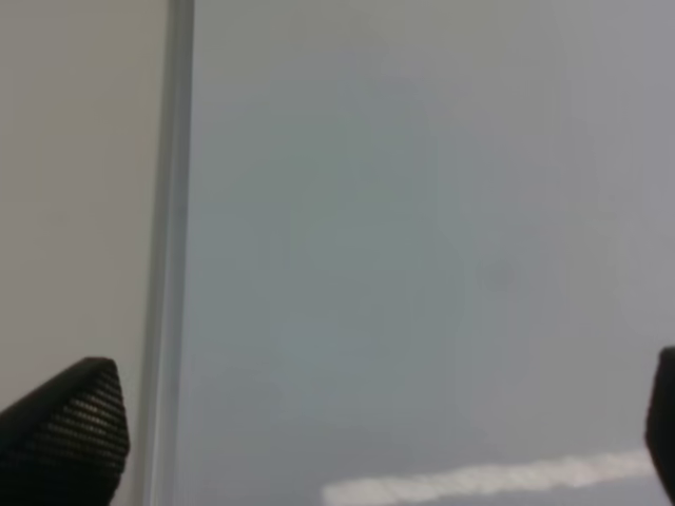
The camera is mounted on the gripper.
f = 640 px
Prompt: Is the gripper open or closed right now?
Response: The gripper is open.

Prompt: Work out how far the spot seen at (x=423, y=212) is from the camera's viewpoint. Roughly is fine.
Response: Its depth is about 47 cm.

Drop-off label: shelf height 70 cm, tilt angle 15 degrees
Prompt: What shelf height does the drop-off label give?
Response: 70 cm

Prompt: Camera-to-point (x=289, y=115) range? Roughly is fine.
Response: Roughly 50 cm from the viewpoint.

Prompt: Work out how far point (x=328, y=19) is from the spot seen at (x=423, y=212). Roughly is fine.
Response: I'd say 20 cm.

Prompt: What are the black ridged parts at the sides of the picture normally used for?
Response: They look like gripper fingers, which are normally used for grasping and holding objects.

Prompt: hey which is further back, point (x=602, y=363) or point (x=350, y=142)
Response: I think point (x=350, y=142).

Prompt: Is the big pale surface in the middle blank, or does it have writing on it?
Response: It is blank, with no writing visible on it.

